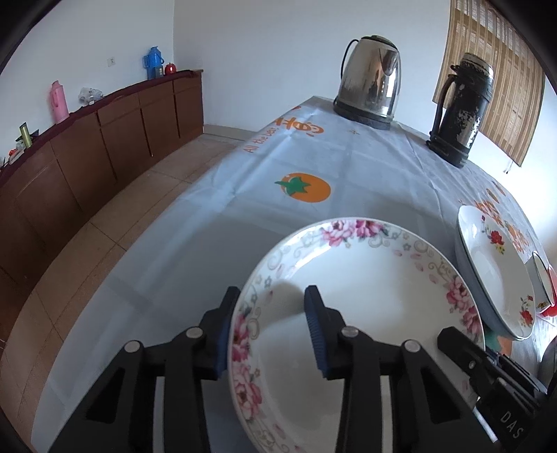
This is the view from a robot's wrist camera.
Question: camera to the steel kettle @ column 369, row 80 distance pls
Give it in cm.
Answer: It's 35.8 centimetres away.

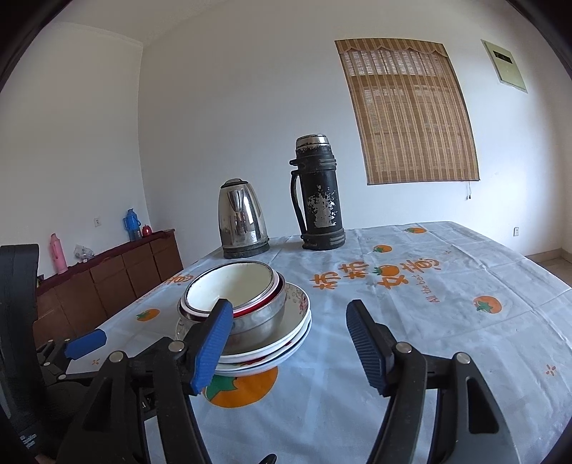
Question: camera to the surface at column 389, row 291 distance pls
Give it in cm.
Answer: It's 34.2 centimetres away.

